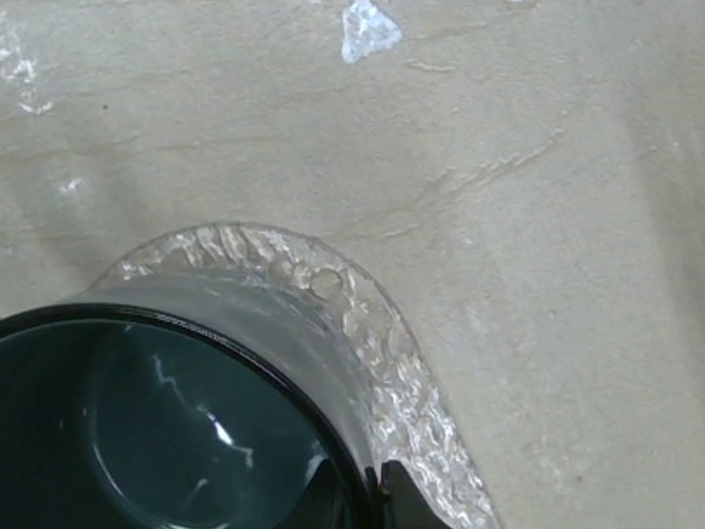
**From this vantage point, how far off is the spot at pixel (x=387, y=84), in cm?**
around 21.5 cm

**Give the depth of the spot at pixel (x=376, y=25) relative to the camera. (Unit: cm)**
around 21.3 cm

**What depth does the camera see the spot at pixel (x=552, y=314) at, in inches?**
around 8.8 in

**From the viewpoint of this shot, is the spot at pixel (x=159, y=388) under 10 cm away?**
no

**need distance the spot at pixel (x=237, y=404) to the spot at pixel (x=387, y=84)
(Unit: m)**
around 0.098 m

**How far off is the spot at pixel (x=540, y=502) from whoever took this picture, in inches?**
around 9.2 in

